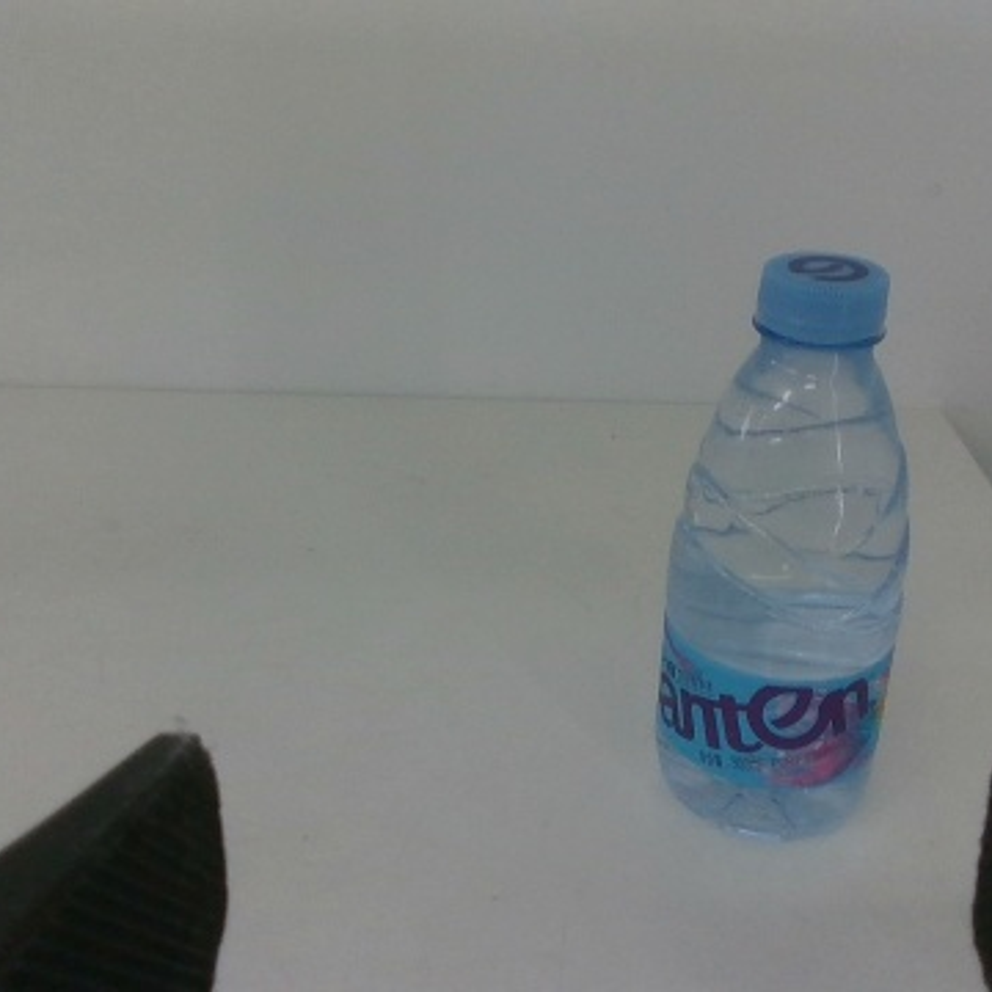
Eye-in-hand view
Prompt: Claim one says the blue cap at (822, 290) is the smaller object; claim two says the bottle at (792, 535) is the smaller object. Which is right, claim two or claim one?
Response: Claim one.

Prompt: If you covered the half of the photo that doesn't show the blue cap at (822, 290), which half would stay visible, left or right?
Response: Right.

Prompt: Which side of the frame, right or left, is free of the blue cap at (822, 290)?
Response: Left.

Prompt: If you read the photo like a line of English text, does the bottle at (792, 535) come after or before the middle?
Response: After.

